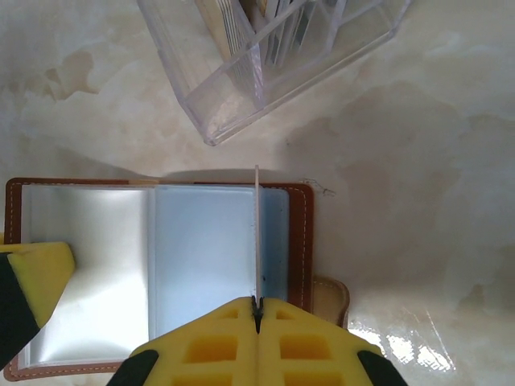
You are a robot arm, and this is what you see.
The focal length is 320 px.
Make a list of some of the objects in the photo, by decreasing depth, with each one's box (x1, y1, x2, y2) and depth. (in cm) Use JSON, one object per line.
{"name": "clear plastic organizer", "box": [138, 0, 412, 146], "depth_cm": 15.4}
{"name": "brown leather card holder", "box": [4, 178, 348, 381], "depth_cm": 13.7}

